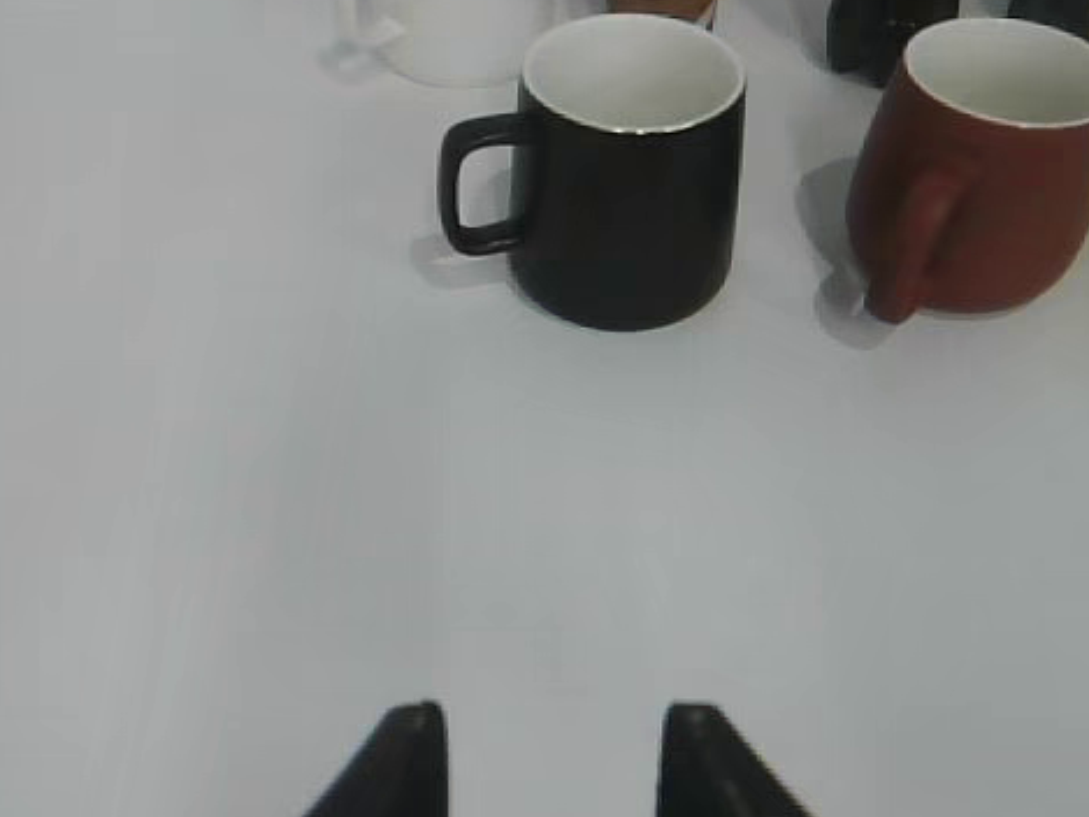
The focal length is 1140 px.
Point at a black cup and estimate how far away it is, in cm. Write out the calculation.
Location: (623, 170)
Opposite edges: (572, 323), (607, 14)
Span in the image = sqrt((607 - 572)**2 + (323 - 14)**2) = 311 px
True span ~ 11.5 cm
Depth = focal length * true span / span in the image = 1140 * 11.5 / 311 = 42.2 cm
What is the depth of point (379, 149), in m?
0.522
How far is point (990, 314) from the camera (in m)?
0.444
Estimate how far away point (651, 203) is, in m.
0.394
